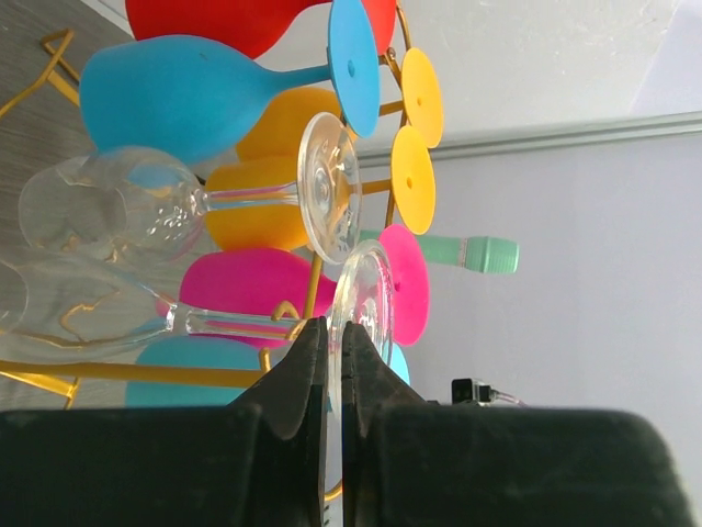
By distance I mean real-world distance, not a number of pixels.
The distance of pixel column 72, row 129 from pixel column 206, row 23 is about 23.4 cm.
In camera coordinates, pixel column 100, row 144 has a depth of 28.4 cm.
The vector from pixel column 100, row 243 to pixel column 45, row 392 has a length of 26.2 cm.
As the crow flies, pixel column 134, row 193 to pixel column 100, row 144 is 6.4 cm.
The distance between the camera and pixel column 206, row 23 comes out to 31.3 cm.
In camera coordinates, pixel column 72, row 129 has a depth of 46.1 cm.
